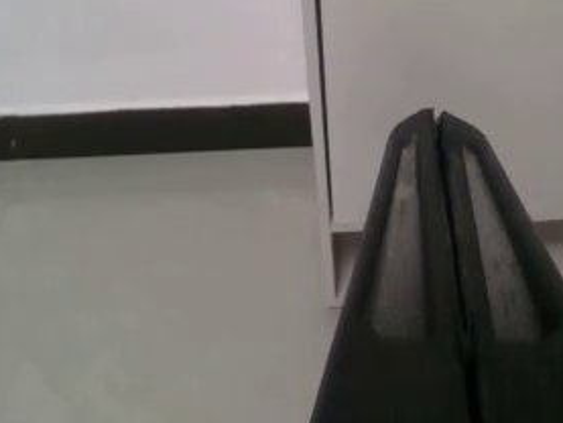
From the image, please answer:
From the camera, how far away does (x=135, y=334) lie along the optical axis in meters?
0.65

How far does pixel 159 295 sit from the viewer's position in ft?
2.19

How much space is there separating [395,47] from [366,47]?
0.02 metres

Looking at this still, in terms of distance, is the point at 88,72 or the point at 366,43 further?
the point at 88,72

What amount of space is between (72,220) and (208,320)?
195 millimetres

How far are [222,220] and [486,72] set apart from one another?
364 millimetres

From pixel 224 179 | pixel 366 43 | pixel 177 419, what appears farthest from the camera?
pixel 224 179

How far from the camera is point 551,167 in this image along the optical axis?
495 mm

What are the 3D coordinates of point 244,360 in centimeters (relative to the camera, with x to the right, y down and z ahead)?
(-3.1, 13.3, 61.7)

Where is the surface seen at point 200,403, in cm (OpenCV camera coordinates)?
(-6.8, 16.4, 59.7)

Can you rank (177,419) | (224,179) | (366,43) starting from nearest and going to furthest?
(366,43), (177,419), (224,179)

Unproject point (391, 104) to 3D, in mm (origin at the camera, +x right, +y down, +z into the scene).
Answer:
(75, -74, 448)

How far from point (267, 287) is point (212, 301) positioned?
0.05 meters

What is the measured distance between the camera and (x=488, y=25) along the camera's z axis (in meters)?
0.40

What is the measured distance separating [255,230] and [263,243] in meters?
0.02

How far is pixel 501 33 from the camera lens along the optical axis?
0.40 meters

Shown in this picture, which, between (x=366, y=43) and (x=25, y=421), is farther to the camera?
(x=25, y=421)

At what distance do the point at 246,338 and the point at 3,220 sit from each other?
29.8 cm

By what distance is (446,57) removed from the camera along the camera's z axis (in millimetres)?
419

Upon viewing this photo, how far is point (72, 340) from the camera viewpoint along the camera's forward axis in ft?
2.12

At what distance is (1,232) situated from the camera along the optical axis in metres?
0.73

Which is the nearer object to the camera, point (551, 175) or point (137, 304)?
point (551, 175)

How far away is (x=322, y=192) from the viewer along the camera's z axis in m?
0.51
